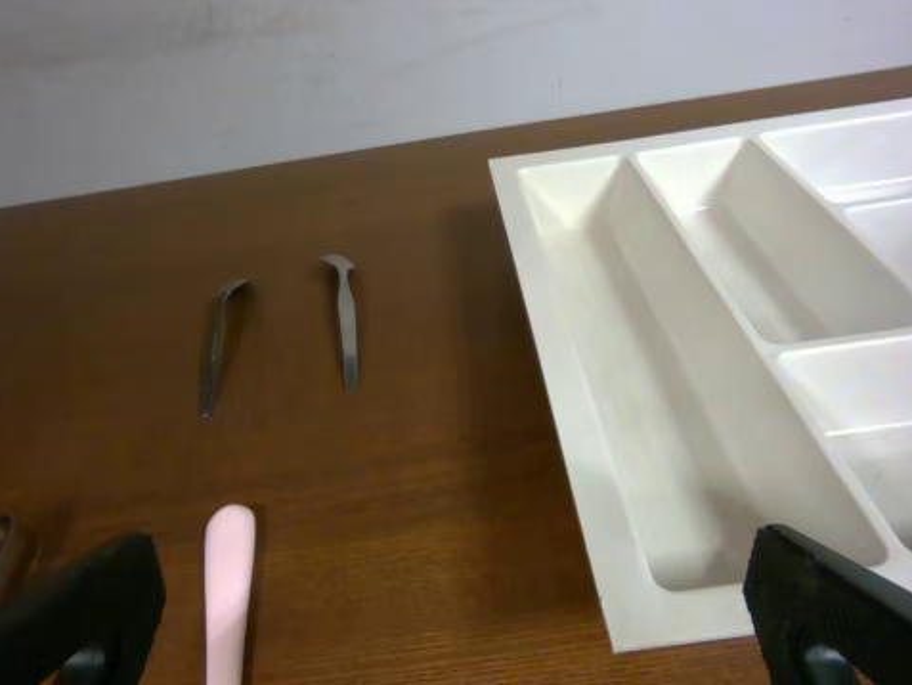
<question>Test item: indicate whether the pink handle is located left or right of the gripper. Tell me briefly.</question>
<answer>Left!</answer>
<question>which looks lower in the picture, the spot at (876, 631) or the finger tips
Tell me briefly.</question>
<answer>In the picture, the spot at (876, 631) appears lower than the finger tips.</answer>
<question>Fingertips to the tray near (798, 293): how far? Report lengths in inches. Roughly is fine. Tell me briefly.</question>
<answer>Around 13 in to the tray.</answer>
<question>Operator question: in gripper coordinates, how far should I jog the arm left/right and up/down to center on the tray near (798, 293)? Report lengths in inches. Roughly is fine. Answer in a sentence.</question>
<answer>Move 8 in right and 2 in down.</answer>
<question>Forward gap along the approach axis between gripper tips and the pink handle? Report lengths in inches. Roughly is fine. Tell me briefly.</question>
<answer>Looks like 5 in.</answer>
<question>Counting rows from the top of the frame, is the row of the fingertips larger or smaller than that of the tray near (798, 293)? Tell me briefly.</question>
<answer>The row number is larger for the fingertips.</answer>
